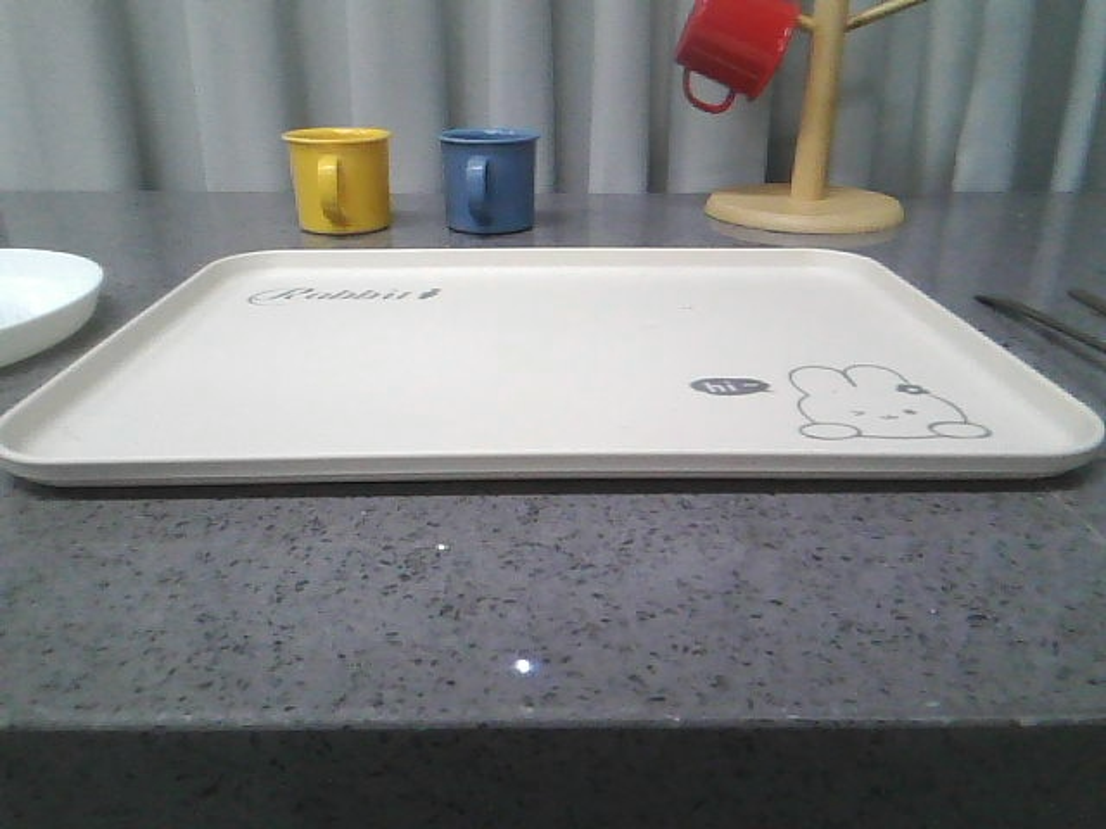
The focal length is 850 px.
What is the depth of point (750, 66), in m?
0.61
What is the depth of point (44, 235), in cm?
78.7
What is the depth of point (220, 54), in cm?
72.7
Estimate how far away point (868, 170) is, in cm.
79.9
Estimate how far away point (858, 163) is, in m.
0.78
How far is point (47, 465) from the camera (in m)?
0.27
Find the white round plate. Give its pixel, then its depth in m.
(47, 296), 0.472 m
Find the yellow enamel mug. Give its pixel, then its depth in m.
(343, 175), 0.591 m
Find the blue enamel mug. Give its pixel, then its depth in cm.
(491, 177), 59.7 cm
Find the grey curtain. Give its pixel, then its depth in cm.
(99, 97), 74.9 cm
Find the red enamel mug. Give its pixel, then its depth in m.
(737, 45), 0.610 m
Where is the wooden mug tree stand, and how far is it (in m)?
(811, 204), 0.666 m
